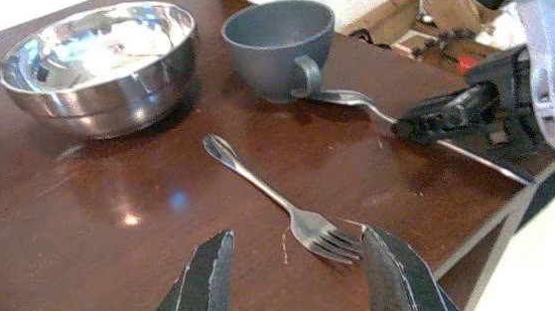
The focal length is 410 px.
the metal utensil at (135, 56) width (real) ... 158 mm
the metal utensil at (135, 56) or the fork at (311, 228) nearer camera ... the fork
